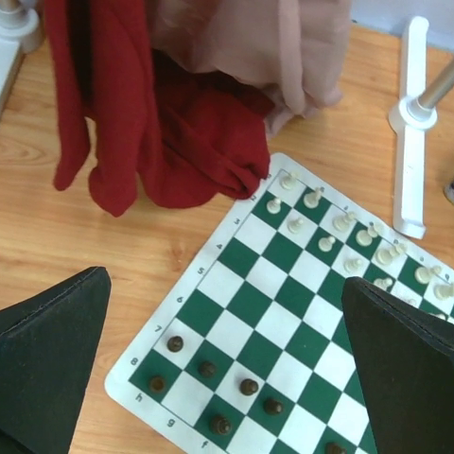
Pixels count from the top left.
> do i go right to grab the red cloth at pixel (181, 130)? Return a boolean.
False
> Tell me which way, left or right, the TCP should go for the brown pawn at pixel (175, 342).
Left.
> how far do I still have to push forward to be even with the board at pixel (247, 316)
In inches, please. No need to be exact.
~5 in.
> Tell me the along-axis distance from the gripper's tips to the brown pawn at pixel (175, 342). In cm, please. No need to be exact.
~8 cm.
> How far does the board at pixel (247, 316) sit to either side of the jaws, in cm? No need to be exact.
Right by 2 cm.
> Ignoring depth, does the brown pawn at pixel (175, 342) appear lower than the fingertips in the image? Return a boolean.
True.
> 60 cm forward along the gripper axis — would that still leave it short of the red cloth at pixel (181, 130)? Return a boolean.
False
